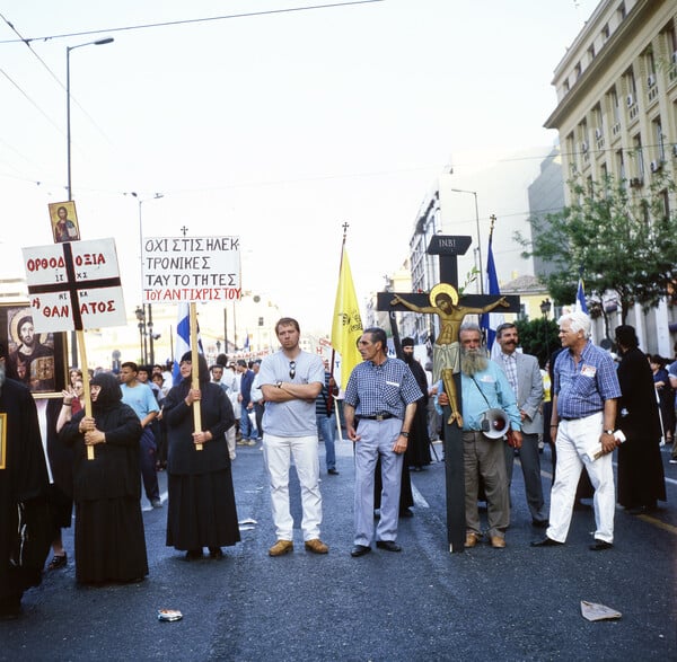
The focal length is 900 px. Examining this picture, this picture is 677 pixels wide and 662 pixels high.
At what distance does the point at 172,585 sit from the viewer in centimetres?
670

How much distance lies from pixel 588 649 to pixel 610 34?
4156 centimetres

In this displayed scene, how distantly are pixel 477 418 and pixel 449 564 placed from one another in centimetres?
141

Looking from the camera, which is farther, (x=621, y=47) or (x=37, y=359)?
(x=621, y=47)

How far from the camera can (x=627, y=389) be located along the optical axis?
953 cm

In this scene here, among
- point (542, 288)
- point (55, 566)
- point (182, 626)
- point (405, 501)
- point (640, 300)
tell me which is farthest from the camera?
point (542, 288)

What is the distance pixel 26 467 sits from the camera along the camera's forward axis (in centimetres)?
632

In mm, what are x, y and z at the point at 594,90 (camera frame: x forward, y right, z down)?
(45906, 12998, -12223)

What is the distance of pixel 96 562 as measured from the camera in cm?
682

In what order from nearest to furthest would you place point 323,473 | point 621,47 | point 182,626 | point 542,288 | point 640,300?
point 182,626 → point 323,473 → point 640,300 → point 621,47 → point 542,288

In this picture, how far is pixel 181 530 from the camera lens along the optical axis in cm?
774

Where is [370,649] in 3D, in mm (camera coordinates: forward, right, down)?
(4906, 175, 1730)

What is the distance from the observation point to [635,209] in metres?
33.3

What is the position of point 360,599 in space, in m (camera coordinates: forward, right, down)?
(6.04, 0.15, 1.80)

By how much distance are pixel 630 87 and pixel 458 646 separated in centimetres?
4063

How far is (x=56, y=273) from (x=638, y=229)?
25.0 meters

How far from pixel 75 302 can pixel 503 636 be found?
181 inches

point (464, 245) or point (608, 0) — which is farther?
point (608, 0)

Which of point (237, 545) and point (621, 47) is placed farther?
point (621, 47)

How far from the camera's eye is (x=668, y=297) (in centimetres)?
3356

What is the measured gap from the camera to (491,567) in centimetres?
691

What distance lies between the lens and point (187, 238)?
8781mm

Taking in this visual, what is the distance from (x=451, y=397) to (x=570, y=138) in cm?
4641
